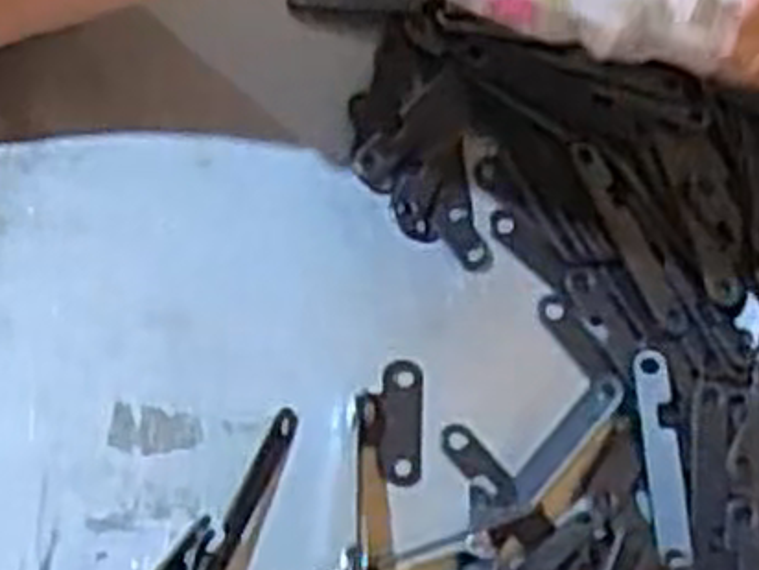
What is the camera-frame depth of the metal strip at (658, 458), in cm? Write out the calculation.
Edge pixels: (649, 349), (676, 568)
Real span parallel to the image plane ≈ 5.2 cm
Apparent span = sqrt((676 - 649)^2 + (568 - 349)^2) = 221 px
Focal length ≈ 1370 px
Distance = focal length * real span / apparent span = 1370 * 5.2 / 221 = 32.2 cm
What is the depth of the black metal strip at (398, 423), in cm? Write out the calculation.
Edge pixels: (402, 359), (399, 487)
Real span parallel to the image plane ≈ 3.0 cm
Apparent span = sqrt((402 - 399)^2 + (487 - 359)^2) = 128 px
Distance = focal length * real span / apparent span = 1370 * 3.0 / 128 = 32.1 cm
